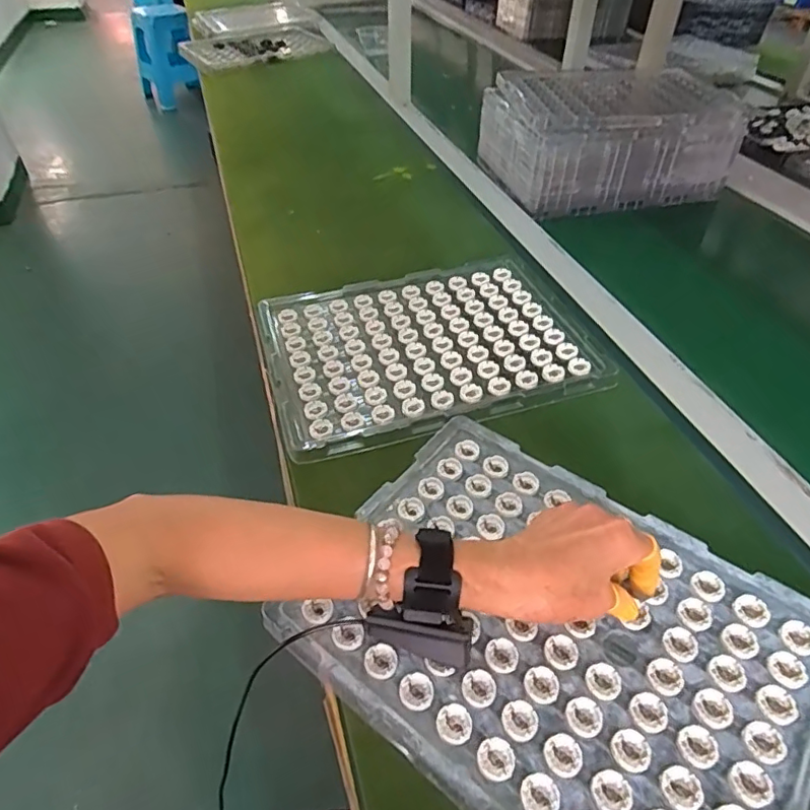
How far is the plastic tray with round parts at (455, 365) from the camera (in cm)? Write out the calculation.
Edge pixels: (283, 444), (617, 367)
Real size ≈ 39.1 cm
Apparent size = √((617 - 283)² + (444 - 367)²) = 343 px
Focal length ≈ 570 px
Depth = focal length × real size / apparent size = 570 × 39.1 / 343 = 65.0 cm
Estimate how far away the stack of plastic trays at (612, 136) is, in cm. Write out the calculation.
Edge pixels: (478, 140), (744, 136)
Real size ≈ 45.1 cm
Apparent size = √((744 - 478)² + (140 - 136)²) = 266 px
Depth = focal length × real size / apparent size = 570 × 45.1 / 266 = 96.6 cm
